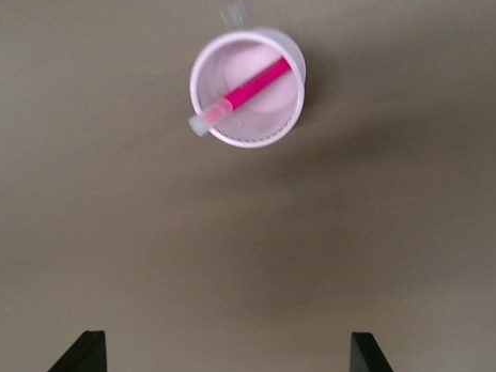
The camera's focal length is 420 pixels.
> Please report the distance between the fingertips and the pink marker.
around 0.219 meters
> What's the remaining forward stroke to the pink cup?
around 0.243 meters
